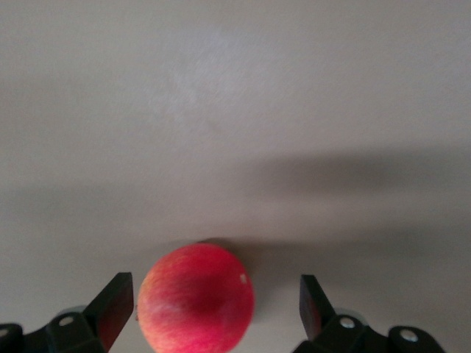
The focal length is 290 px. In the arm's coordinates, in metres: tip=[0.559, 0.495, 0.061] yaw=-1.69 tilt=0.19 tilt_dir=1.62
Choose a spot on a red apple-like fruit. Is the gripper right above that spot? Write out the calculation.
Red apple-like fruit: at (195, 301)
Going straight down, the gripper lands at: (227, 262)
Gap right in the image ≈ -0.016 m
Gap up in the image ≈ -0.017 m
Image right, in the arm's axes = (cos(yaw), sin(yaw)) = (cos(-1.69), sin(-1.69)) = (-0.119, -0.993)
Image up, in the arm's axes = (-sin(yaw), cos(yaw)) = (0.993, -0.119)
Move = gap right * image right + gap up * image up = -0.016 * (-0.119, -0.993) + (-0.017) * (0.993, -0.119) = (-0.015, 0.018) m
Target = tip + move = (0.559, 0.495) + (-0.015, 0.018) = (0.544, 0.513) m
Length of the move = sqrt((-0.015)^2 + 0.018^2) = 0.023 m
Lined up (within 0.02 m)? 0.023 >= 0.02, so no
